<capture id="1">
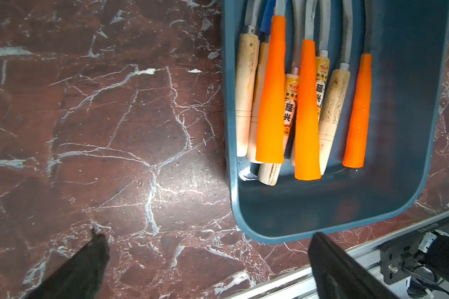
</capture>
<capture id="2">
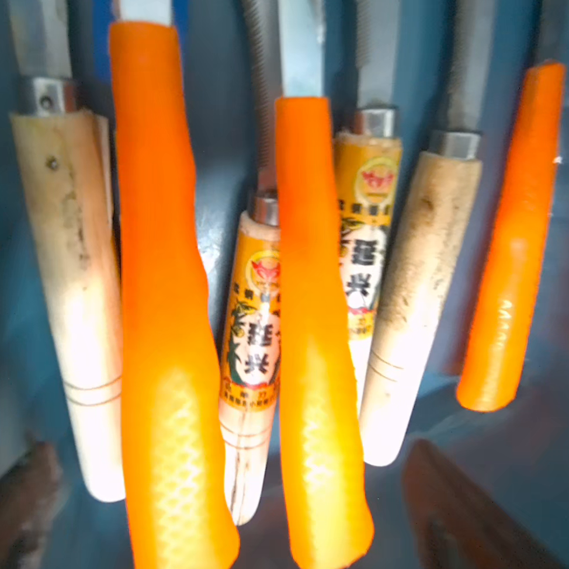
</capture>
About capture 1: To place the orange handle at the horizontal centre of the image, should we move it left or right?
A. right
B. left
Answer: B. left
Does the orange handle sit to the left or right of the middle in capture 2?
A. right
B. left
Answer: A. right
